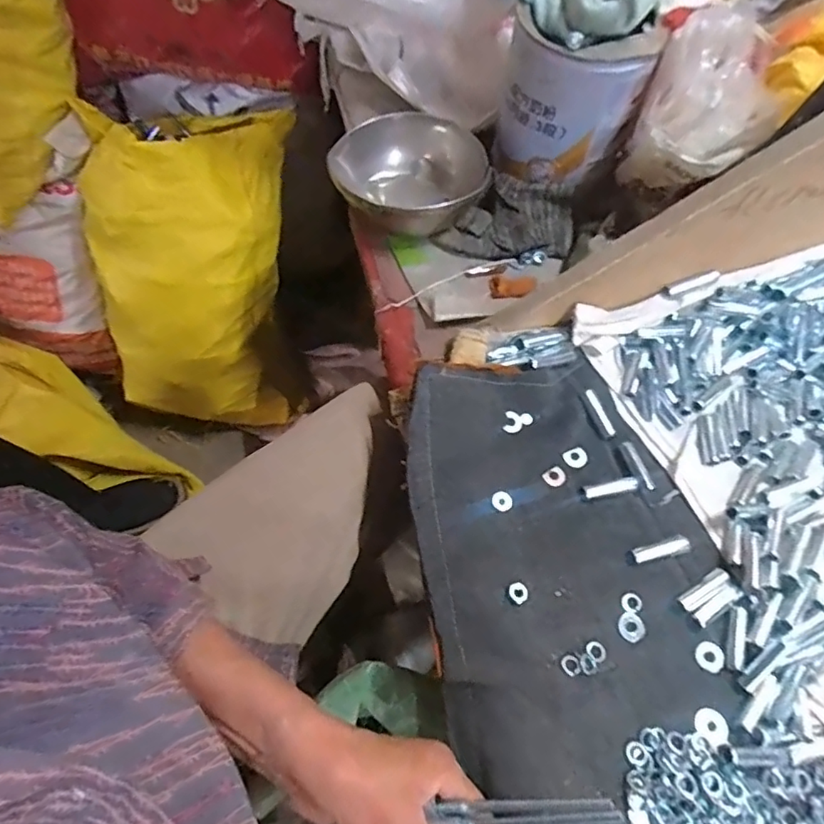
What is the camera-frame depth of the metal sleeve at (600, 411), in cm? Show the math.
Edge pixels: (585, 390), (612, 437)
Real span parallel to the image plane ≈ 4.6 cm
Span in the image = √((612 - 585)² + (437 - 390)²) = 54 px
Focal length ≈ 560 px
Distance from the camera = focal length × real span / span in the image = 560 × 4.6 / 54 = 47.7 cm
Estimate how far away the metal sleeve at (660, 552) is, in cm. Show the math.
Edge pixels: (632, 559), (689, 542)
Real span parallel to the image plane ≈ 4.5 cm
Span in the image = √((689 - 632)² + (559 - 542)²) = 59 px
Distance from the camera = focal length × real span / span in the image = 560 × 4.5 / 59 = 42.7 cm
